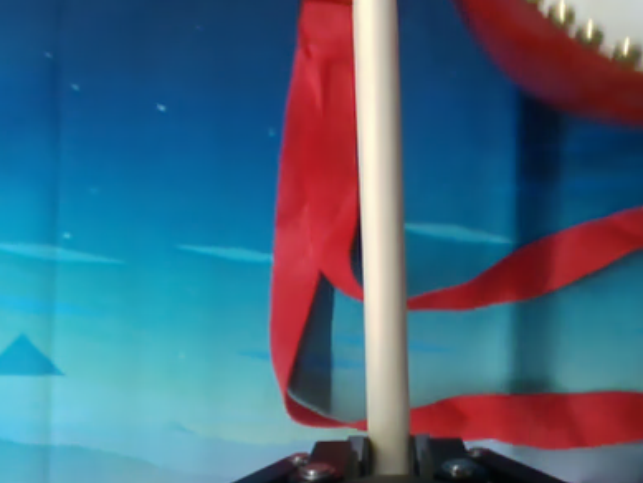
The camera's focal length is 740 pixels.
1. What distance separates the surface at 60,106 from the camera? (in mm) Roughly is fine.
357 mm
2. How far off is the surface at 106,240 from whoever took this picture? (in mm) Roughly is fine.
355 mm
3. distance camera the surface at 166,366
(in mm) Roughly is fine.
351 mm
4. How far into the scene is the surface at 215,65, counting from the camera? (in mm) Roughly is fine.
349 mm
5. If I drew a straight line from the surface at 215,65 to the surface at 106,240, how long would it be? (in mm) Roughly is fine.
94 mm
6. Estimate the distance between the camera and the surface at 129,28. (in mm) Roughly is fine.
353 mm
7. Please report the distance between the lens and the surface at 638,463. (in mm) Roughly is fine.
326 mm
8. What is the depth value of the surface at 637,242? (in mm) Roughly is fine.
320 mm
